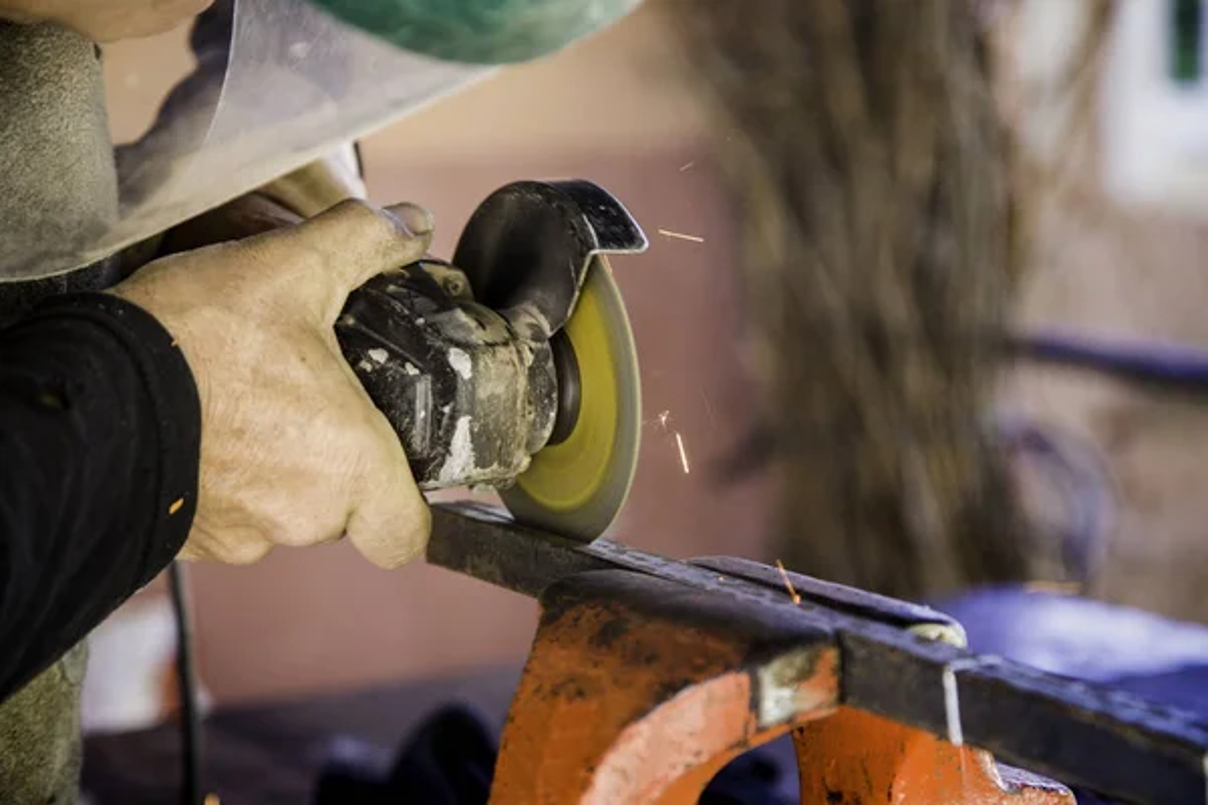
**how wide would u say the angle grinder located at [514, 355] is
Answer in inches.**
4.9 in.

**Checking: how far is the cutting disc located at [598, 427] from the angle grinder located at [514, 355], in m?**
0.051 m.

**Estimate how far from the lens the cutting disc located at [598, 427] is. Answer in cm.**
78.6 cm.

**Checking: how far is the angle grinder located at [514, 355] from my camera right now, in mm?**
755 mm.

